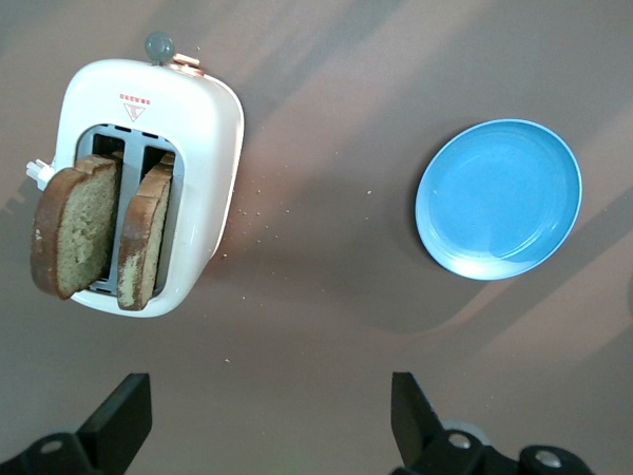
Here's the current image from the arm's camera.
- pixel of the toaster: x=195, y=127
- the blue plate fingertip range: 44.0 centimeters
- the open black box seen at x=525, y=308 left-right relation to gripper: not visible
